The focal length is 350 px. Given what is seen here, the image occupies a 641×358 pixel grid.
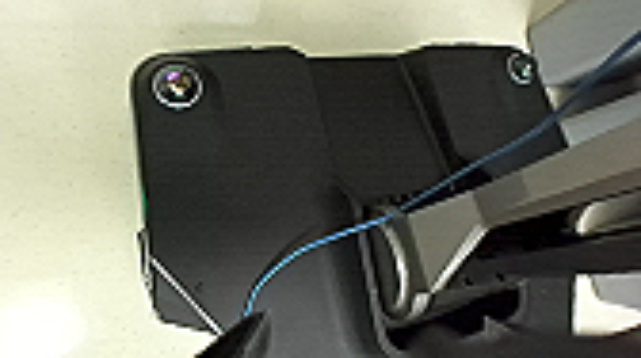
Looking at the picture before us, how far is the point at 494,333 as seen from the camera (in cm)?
42.2

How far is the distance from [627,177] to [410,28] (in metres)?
0.79

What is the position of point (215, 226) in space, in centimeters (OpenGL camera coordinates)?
(-11.7, -5.3, -38.6)

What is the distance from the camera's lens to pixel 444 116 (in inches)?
19.95

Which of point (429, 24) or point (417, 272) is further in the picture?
point (429, 24)

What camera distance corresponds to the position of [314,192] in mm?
413

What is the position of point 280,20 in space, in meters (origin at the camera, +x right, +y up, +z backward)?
(-0.091, 0.363, -0.790)

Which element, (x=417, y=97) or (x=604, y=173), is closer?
(x=604, y=173)

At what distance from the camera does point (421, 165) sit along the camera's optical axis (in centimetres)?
50.4

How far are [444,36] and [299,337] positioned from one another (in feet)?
2.80

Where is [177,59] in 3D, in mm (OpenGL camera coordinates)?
(-172, 145, -417)

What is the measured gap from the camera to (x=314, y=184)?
1.367 ft

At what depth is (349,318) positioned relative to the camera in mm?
378

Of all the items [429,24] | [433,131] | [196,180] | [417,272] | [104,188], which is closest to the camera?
[417,272]

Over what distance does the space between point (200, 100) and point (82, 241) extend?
38.7 cm

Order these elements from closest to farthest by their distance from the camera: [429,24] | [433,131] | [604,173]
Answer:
1. [604,173]
2. [433,131]
3. [429,24]

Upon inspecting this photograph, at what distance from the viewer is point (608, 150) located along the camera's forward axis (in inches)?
8.42

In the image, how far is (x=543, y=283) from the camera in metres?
0.48

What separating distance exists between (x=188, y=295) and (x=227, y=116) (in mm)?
209

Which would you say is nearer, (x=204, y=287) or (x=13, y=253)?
(x=204, y=287)

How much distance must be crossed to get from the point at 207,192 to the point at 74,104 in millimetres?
437

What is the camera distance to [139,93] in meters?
0.40

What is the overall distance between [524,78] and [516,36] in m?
0.55
